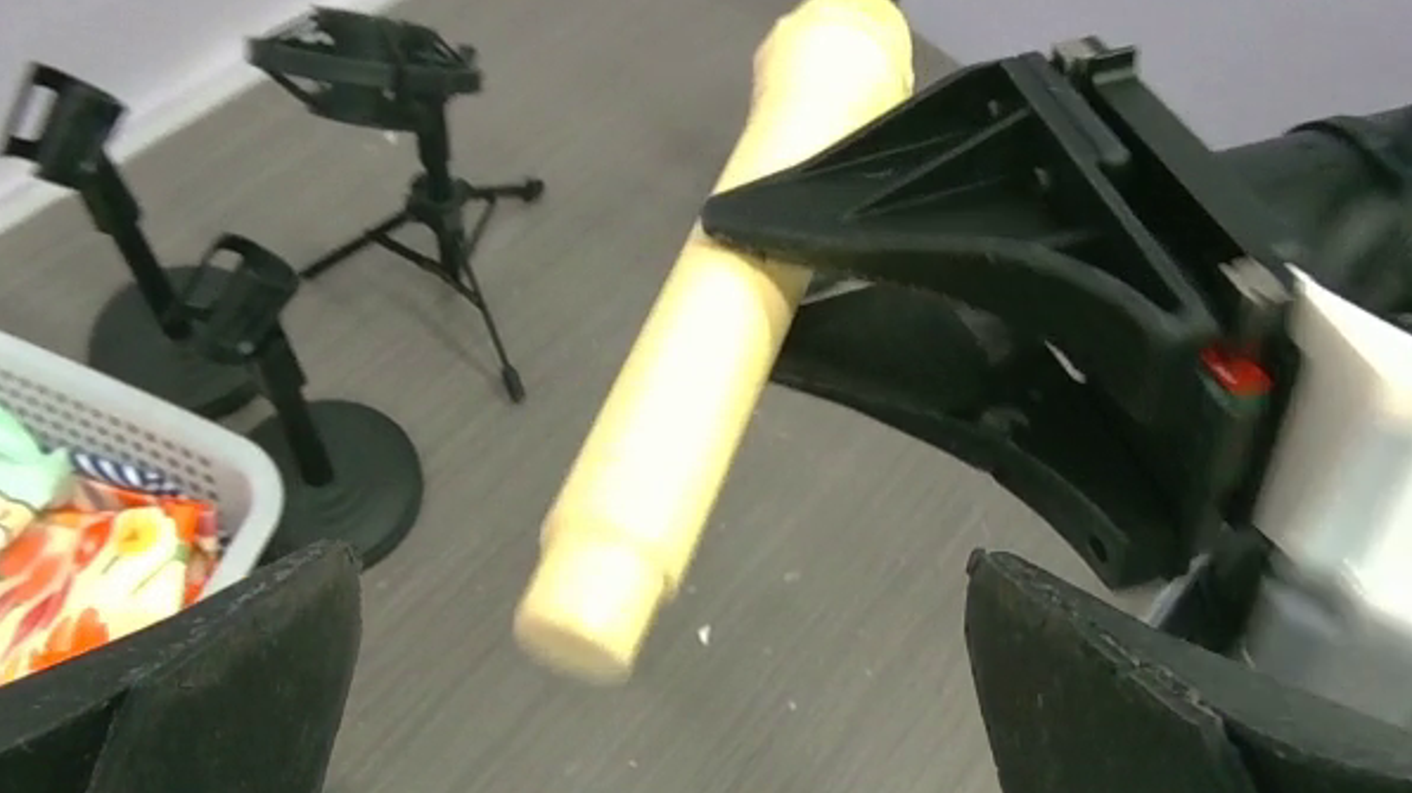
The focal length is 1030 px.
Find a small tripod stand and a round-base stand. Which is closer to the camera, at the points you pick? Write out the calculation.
Small tripod stand: pixel (373, 69), depth ≈ 39.3 cm
Round-base stand: pixel (150, 363), depth ≈ 60.8 cm
Compare the depths: 39.3 < 60.8
Answer: small tripod stand
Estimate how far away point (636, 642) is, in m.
0.203
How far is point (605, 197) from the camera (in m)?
0.732
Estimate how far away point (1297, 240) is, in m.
0.186
